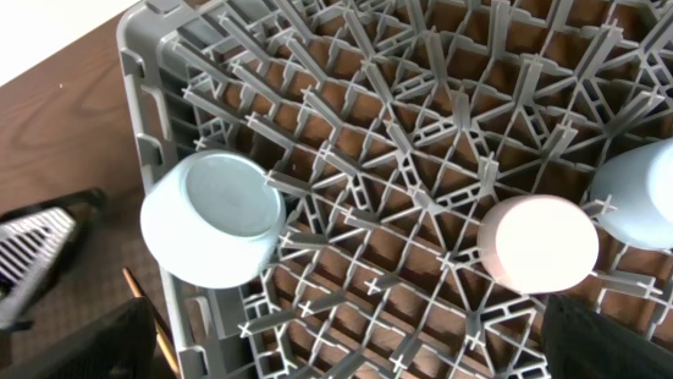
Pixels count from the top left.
Camera-to-grey dishwasher rack at (137, 89) range?
=> Maybe 376 mm.
What is the depth value of the pink cup at (539, 242)?
=> Its depth is about 233 mm.
how far away is the point at (506, 82) from the camera in this shot
=> I'd estimate 347 mm.
Given the small white bowl at (211, 217) and the point at (338, 40), return the one farther from the camera.
=> The more distant is the point at (338, 40).
Where along the depth axis is the point at (636, 36), counting from the camera?
=> 318 mm or so.
What is the depth value of the point at (210, 316)?
=> Its depth is about 350 mm.
Checking: how far is the point at (507, 124) from my camera right now?
=> Its depth is about 337 mm.
